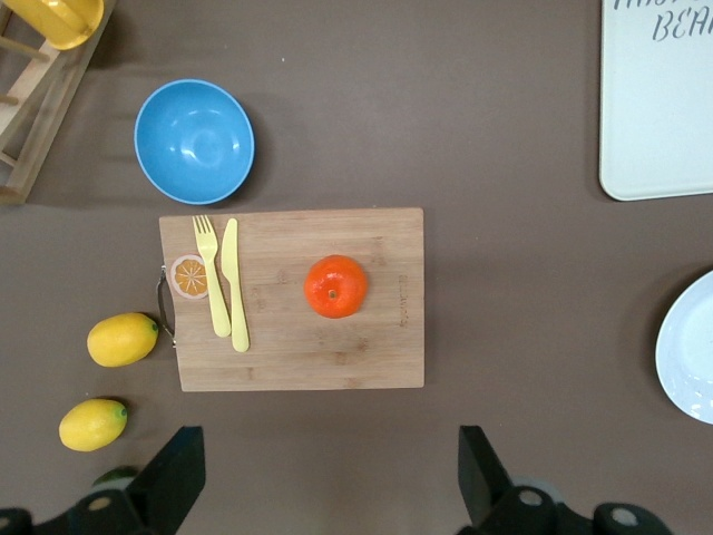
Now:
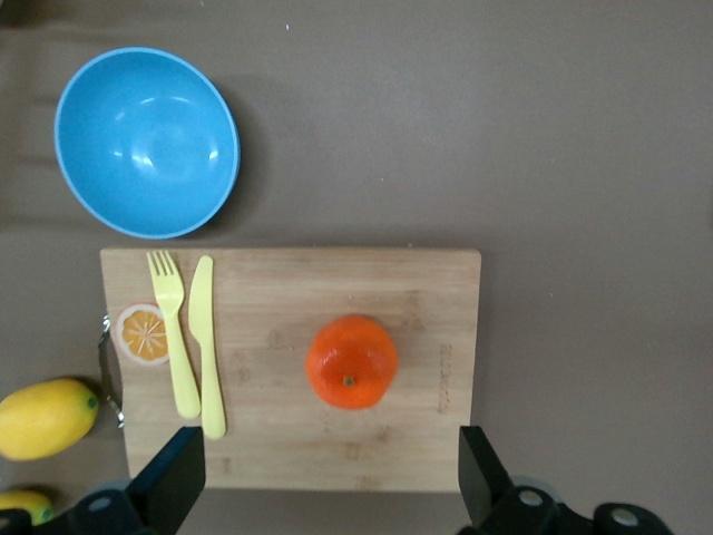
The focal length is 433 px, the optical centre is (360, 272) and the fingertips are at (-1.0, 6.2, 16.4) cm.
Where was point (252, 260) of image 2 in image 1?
[264, 220]
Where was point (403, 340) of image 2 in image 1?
[373, 273]
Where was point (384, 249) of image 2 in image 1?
[356, 208]
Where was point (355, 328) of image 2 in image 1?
[336, 261]
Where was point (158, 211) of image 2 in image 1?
[199, 186]
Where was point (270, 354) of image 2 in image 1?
[279, 288]
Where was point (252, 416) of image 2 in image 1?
[267, 334]
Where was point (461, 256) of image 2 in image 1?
[409, 211]
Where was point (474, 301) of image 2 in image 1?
[420, 243]
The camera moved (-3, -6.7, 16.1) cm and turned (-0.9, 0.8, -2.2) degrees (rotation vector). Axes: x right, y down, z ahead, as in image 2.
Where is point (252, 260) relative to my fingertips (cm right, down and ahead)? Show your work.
In image 1: (264, 220)
Lens distortion: small
With the camera's turn undone = (264, 220) rotated by (0.9, -0.8, 2.2) degrees = (260, 209)
Disparity in y = 209 - 260 = -51 px
Pixels from centre = 209 - 272 = -63 px
Depth = (focal length × move down - pixels from centre × move ahead) / disparity = (433 × (-6.7) - (-63) × 16.1) / (-51) = (-2901.1 - (-1014.3)) / (-51) = -1886.8 / (-51) = 37.0 cm
Right of the camera = (x - centre x) × depth / focal length = (252 - 360) × 37.0 / 433 = -9.2 cm
Down from the camera = (y - centre y) × depth / focal length = (260 - 272) × 37.0 / 433 = -1.0 cm
Offset = (right, down, depth) - fingertips = (-9.2, -1.0, 37.0) - (-1.0, 6.2, 16.4) = (-8.2, -7.2, 20.6) cm
Would the fingertips close on that exact spot? no
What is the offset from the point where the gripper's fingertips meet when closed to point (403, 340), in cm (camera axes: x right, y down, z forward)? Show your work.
In image 1: (373, 273)
Lens distortion: small
With the camera's turn undone = (373, 273) rotated by (0.9, -0.8, 2.2) degrees = (367, 267)
Disparity in y = 267 - 340 = -73 px
Pixels from centre = 267 - 272 = -5 px
Depth = (focal length × move down - pixels from centre × move ahead) / disparity = (433 × (-6.7) - (-5) × 16.1) / (-73) = (-2901.1 - (-80.5)) / (-73) = -2820.6 / (-73) = 38.6 cm
Right of the camera = (x - centre x) × depth / focal length = (403 - 360) × 38.6 / 433 = 3.8 cm
Down from the camera = (y - centre y) × depth / focal length = (340 - 272) × 38.6 / 433 = 6.1 cm
Offset = (right, down, depth) - fingertips = (3.8, 6.1, 38.6) - (-1.0, 6.2, 16.4) = (4.8, -0.1, 22.2) cm
Would the fingertips close on that exact spot? no
